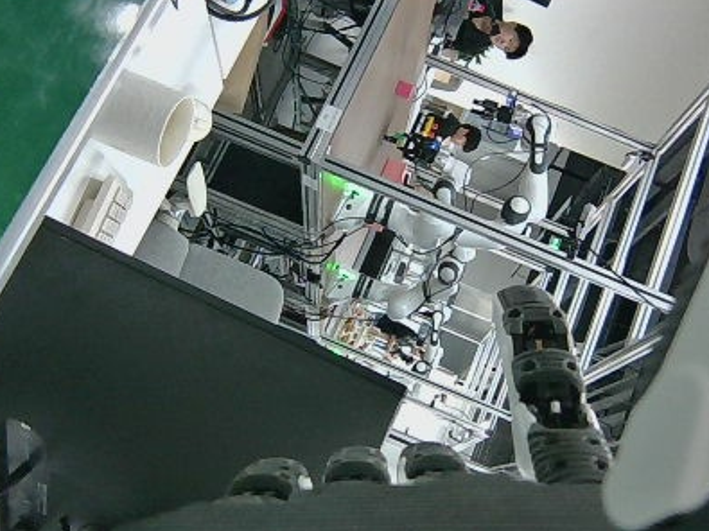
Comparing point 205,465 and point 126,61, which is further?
point 205,465

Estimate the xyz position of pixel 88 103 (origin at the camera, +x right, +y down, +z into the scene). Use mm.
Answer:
(-83, -51, 264)

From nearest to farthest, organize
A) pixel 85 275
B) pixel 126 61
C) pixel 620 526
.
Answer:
pixel 620 526 → pixel 126 61 → pixel 85 275

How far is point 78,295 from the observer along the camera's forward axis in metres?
0.528

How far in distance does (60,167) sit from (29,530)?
0.529m

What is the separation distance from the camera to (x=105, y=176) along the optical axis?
0.985 meters

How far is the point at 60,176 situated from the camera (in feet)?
0.870

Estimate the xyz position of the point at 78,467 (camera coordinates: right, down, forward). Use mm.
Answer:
(-203, 148, 616)

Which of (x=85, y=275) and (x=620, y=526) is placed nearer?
(x=620, y=526)

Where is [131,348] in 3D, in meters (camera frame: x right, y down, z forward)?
(-0.141, 0.053, 0.534)

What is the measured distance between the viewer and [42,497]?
2.157ft

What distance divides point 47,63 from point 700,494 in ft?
0.690

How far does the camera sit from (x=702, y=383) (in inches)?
3.03

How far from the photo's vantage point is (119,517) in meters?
0.630

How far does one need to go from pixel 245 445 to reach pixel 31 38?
36.7 centimetres

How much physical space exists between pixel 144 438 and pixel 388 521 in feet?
1.658

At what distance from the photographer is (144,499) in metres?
0.607

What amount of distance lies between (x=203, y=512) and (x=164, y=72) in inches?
38.95

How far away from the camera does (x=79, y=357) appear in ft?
1.817

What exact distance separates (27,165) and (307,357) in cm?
26.9

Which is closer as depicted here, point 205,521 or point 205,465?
point 205,521

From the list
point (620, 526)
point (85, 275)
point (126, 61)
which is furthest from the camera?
point (85, 275)

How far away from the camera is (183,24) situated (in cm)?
103.8
